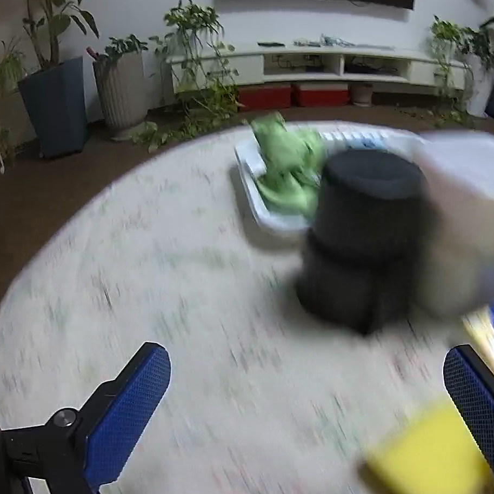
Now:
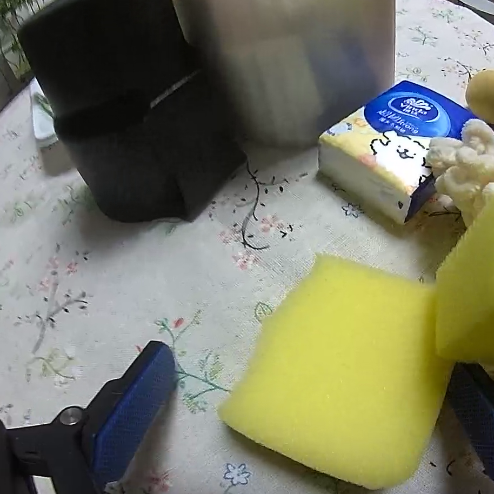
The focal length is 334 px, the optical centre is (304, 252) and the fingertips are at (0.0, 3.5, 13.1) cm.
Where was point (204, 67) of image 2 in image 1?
[416, 252]
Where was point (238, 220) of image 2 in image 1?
[396, 351]
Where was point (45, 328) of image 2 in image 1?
[237, 367]
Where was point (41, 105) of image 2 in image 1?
[255, 182]
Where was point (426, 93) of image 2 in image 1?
out of view
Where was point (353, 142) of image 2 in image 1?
[477, 331]
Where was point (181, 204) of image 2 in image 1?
[366, 327]
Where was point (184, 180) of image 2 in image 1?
[376, 315]
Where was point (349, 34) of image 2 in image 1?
out of view
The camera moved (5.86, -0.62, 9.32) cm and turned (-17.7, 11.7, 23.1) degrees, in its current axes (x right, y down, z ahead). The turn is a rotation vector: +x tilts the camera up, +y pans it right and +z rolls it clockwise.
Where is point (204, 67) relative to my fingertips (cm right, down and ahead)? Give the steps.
In image 1: (416, 252)
Lens distortion: too large to triangulate
Depth ≈ 12.7 cm
Right of the camera ≈ -4.5 cm
Down from the camera ≈ -8.2 cm
Offset = (right, down, depth) - fingertips = (-4.5, -8.2, 12.7) - (0.0, 3.5, 13.1) = (-4.5, -11.7, -0.4) cm
Between the fingers? no
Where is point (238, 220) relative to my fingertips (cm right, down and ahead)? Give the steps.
In image 1: (396, 351)
Lens distortion: too large to triangulate
Depth ≈ 15.1 cm
Right of the camera = (x - centre x) × depth / focal length = (238 - 304) × 15.1 / 334 = -3.0 cm
Down from the camera = (y - centre y) × depth / focal length = (220 - 252) × 15.1 / 334 = -1.4 cm
Offset = (right, down, depth) - fingertips = (-3.0, -1.4, 15.1) - (0.0, 3.5, 13.1) = (-3.0, -4.9, 2.0) cm
Between the fingers? no
